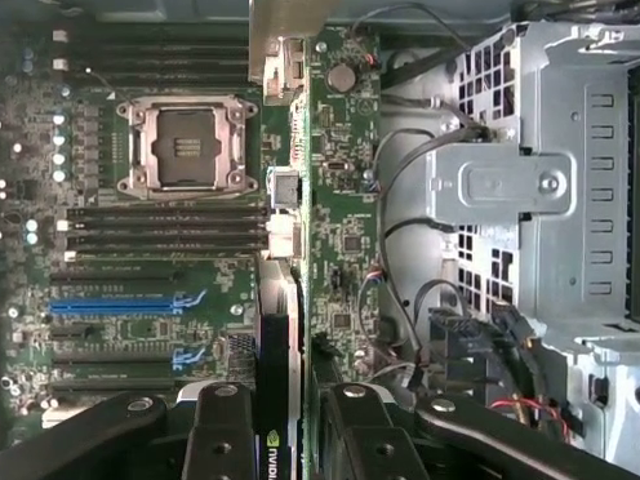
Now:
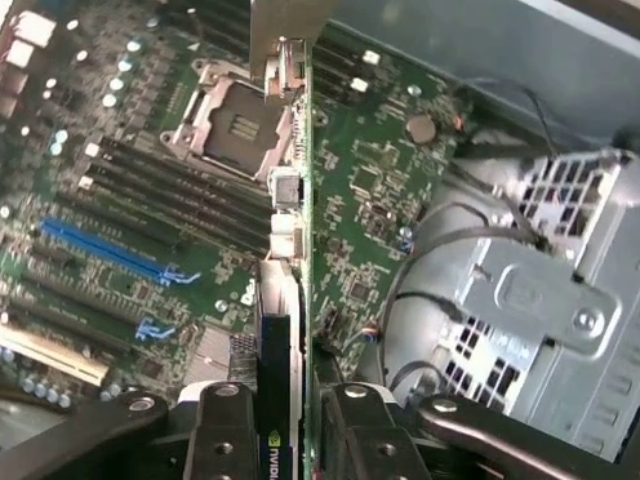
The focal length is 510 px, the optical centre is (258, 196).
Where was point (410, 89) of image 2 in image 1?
[318, 47]
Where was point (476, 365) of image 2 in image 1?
[479, 263]
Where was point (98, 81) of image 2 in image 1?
[42, 163]
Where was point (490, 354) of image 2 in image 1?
[486, 248]
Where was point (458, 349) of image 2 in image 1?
[461, 255]
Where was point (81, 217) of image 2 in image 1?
[81, 287]
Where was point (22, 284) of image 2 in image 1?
[57, 367]
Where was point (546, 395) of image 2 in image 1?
[543, 263]
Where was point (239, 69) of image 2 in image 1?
[161, 97]
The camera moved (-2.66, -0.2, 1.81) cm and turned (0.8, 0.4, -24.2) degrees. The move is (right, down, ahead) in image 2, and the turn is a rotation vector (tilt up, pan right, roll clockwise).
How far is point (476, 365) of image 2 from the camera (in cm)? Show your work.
Same point in image 1: (479, 263)
Lens distortion: small
With the camera's turn undone = (479, 263) rotated by (-0.8, -0.4, 24.2) degrees = (427, 354)
Disparity in x = 427 − 476 = -49 px
Pixels from centre = 427 − 258 = 169 px
Depth = (focal length × move right − pixels from centre × move ahead) ÷ disparity = (510 × (-2.66) − 169 × 1.81) ÷ (-49) = (-1356.6 − 305.89) ÷ (-49) = -1662.49 ÷ (-49) = 33.9 cm
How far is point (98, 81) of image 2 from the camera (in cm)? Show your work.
Same point in image 1: (42, 163)
Lens distortion: small
With the camera's turn undone = (42, 163) rotated by (-0.8, -0.4, 24.2) degrees = (69, 83)
Disparity in x = 69 − 98 = -29 px
Pixels from centre = 69 − 258 = -189 px
Depth = (focal length × move right − pixels from centre × move ahead) ÷ disparity = (510 × (-2.66) − (-189) × 1.81) ÷ (-29) = (-1356.6 − (-342.09)) ÷ (-29) = -1014.51 ÷ (-29) = 35.0 cm
